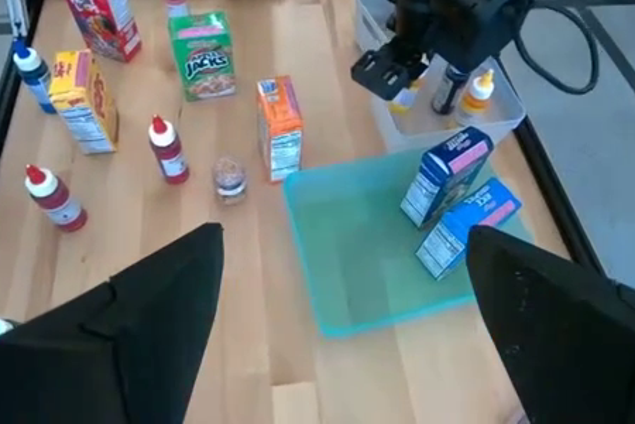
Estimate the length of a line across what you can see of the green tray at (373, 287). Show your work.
Real span ≈ 18.8 cm
Edge pixels: (355, 162), (399, 321)
Span in pixels = √((399 − 355)² + (321 − 162)²) = 165 px
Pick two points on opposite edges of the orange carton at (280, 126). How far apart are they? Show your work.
Real span ≈ 13.1 cm
Edge pixels: (279, 76), (282, 178)
Span in pixels = √((282 − 279)² + (178 − 76)²) = 102 px
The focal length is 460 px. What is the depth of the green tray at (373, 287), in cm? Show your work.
Depth = focal length × real span / span in pixels = 460 × 18.8 / 165 = 52.4 cm
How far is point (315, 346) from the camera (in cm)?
49.5
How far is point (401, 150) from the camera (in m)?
0.599
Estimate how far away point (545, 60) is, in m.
1.968
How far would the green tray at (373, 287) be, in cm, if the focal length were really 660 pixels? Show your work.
Depth = focal length × real span / span in pixels = 660 × 18.8 / 165 = 75.2 cm
